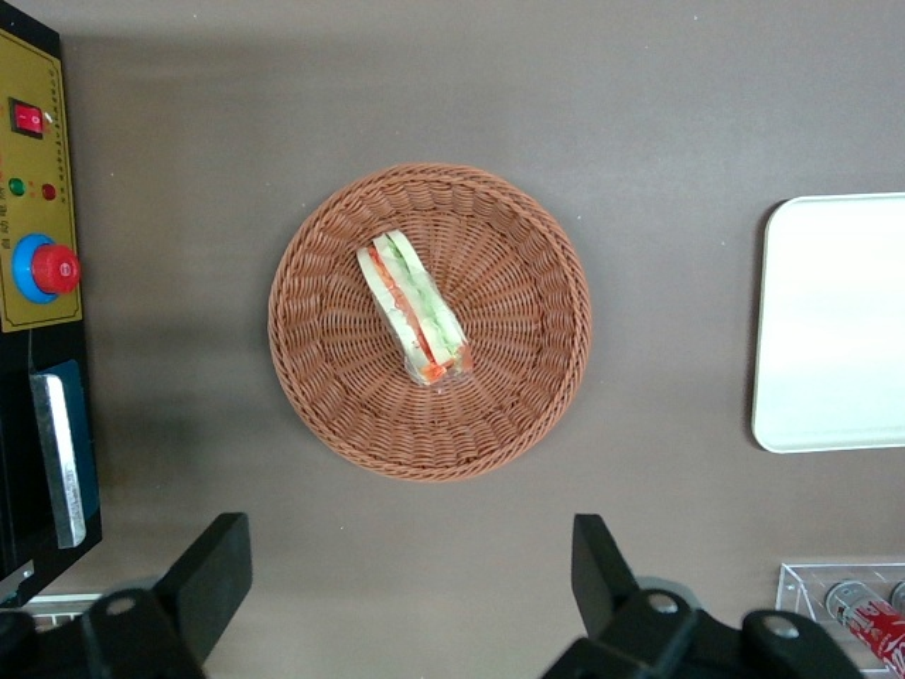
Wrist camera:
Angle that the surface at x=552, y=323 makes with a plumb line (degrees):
32°
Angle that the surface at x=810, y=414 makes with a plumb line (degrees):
90°
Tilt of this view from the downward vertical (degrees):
11°
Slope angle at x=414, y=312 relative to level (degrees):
40°
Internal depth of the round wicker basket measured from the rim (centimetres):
4.2 cm
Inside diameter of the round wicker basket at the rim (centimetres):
27.5 cm
